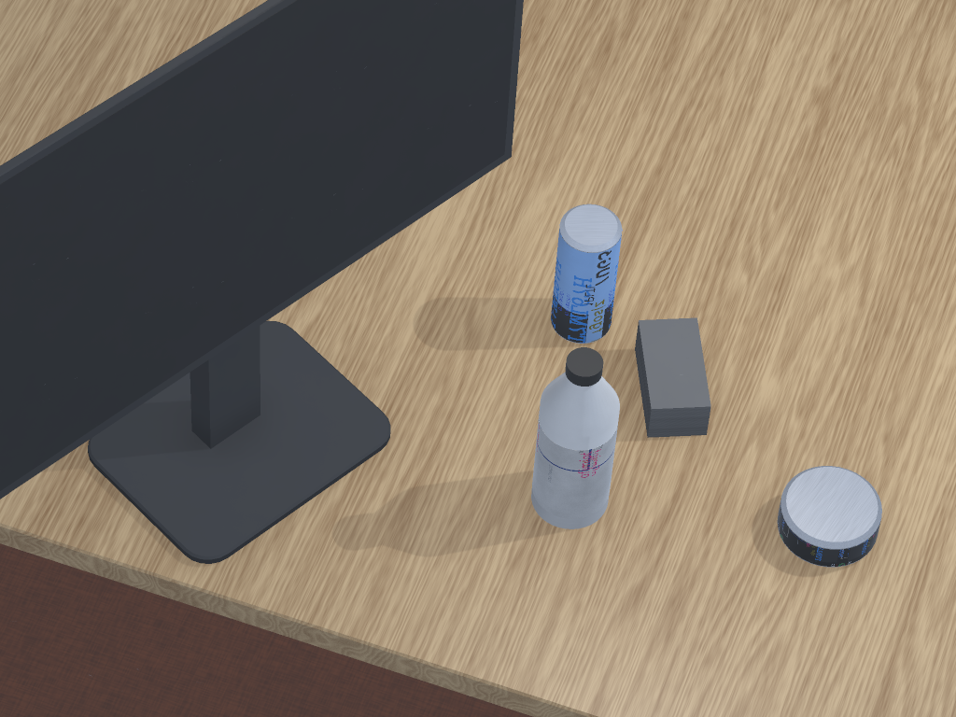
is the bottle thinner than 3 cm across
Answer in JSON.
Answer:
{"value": false}
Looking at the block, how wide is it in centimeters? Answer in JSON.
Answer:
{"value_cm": 6}
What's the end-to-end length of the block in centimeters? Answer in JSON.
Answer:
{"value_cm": 10}
